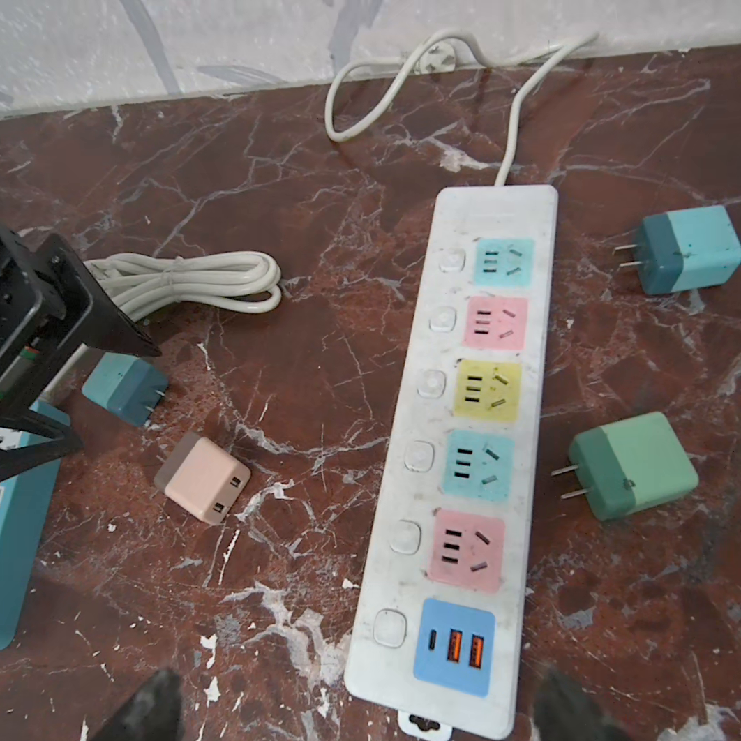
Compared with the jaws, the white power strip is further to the right in the image.
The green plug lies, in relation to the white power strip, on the right side of it in the image.
